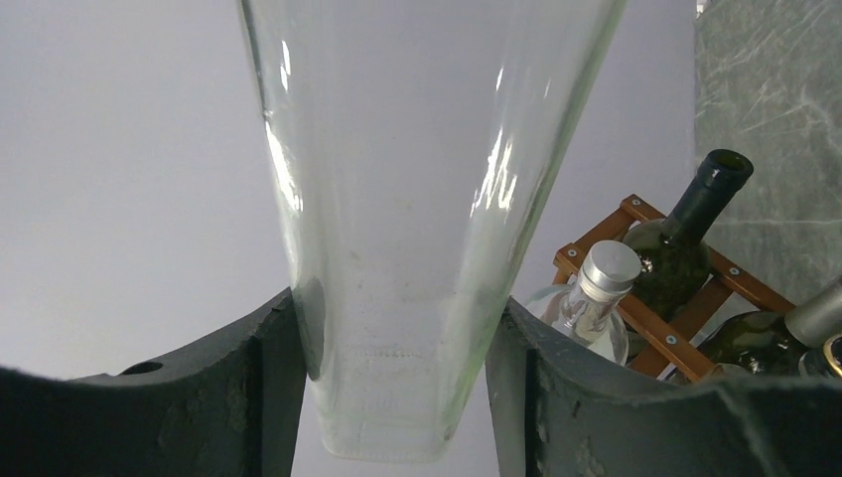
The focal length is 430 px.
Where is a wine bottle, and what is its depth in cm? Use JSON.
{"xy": [762, 342], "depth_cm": 31.6}
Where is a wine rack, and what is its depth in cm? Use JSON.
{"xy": [670, 335], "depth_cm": 33.4}
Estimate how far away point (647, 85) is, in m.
0.656
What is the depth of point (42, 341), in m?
0.649
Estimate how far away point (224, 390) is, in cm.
6.6
